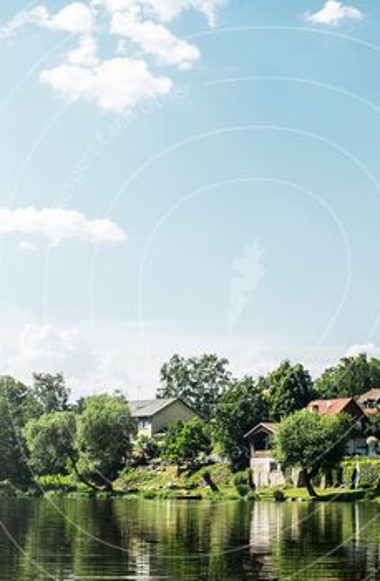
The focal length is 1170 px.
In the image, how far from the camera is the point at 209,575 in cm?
4133

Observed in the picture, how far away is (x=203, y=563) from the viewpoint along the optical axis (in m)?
46.0

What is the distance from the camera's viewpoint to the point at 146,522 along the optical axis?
7796cm

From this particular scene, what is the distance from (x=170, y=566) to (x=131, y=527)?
2759cm

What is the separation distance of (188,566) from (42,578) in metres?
6.99

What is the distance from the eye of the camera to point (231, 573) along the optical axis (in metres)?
42.0

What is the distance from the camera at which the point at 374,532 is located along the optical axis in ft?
216

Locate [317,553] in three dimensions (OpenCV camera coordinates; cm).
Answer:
(556, 1150, 5048)

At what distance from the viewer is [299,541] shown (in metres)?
58.2

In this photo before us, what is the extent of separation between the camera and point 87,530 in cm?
6864

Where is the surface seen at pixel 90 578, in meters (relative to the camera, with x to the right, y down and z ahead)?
(-3.40, 9.90, 40.00)

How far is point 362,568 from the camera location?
42.9 metres

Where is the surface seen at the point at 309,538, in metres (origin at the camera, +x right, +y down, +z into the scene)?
(6.27, 13.10, 60.97)

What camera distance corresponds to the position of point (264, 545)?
5617cm
